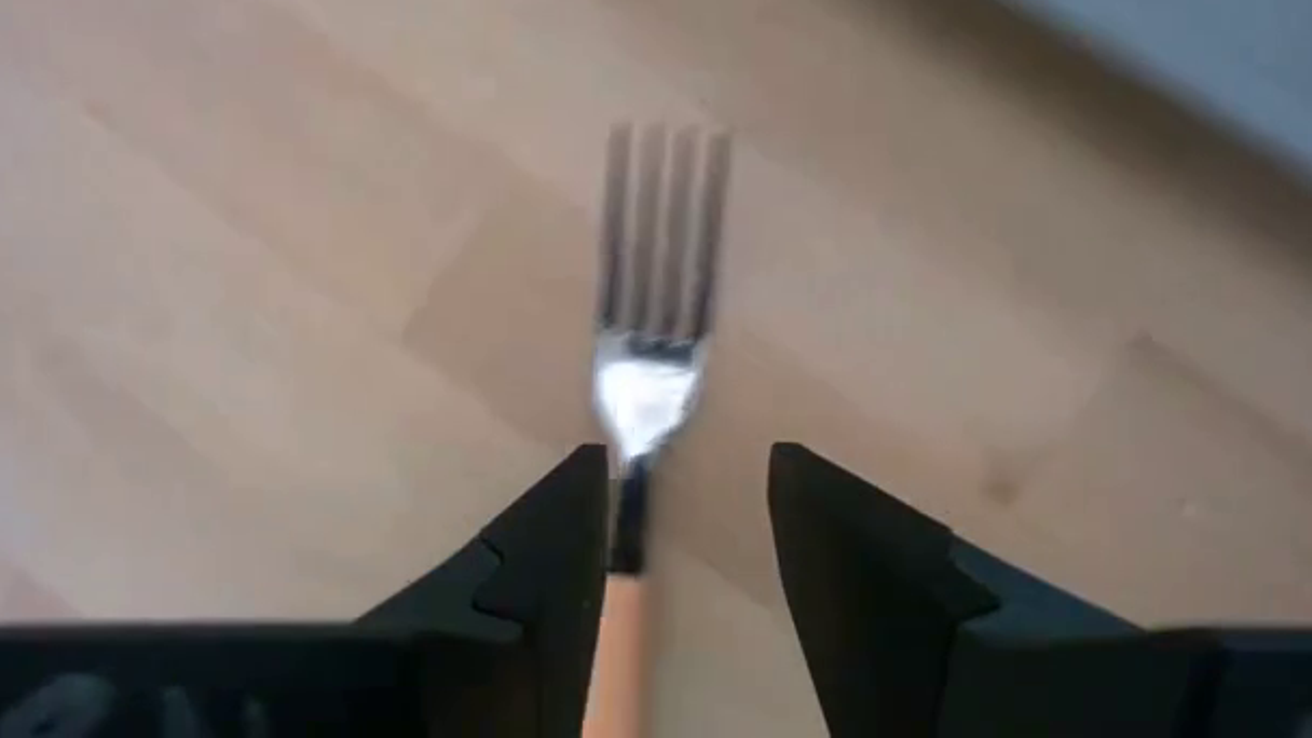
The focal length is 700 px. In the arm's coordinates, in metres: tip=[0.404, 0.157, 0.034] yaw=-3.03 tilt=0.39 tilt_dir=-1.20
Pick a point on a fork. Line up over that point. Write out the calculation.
Fork: pixel (650, 372)
Spot straight below the gripper: (700, 434)
Error right in the image ≈ -0.011 m
Error up in the image ≈ 0.013 m
Image right, in the arm's axes = (cos(yaw), sin(yaw)) = (cos(-3.03), sin(-3.03)) = (-0.994, -0.111)
Image up, in the arm's axes = (-sin(yaw), cos(yaw)) = (0.111, -0.994)
Move = error right × image right + error up × image up = -0.011 × (-0.994, -0.111) + 0.013 × (0.111, -0.994) = (0.012, -0.012) m
Target = tip + move = (0.404, 0.157) + (0.012, -0.012) = (0.416, 0.145) m
Length of the move = √(0.012² + (-0.012)²) = 0.017 m
Lined up before the move (within 0.02 m)? 0.017 < 0.02, so yes
